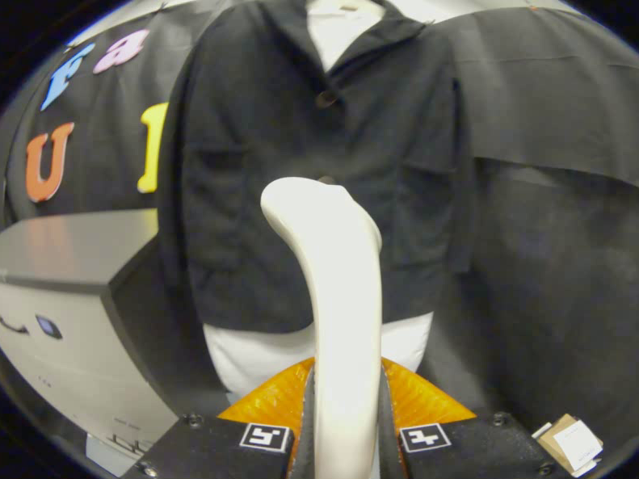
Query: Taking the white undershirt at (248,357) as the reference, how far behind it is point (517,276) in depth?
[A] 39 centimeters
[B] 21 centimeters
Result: [B] 21 centimeters
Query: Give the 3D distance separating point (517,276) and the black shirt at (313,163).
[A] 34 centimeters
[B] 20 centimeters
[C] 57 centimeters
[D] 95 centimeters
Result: [C] 57 centimeters
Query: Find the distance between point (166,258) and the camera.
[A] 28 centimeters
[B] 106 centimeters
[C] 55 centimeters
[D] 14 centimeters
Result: [A] 28 centimeters
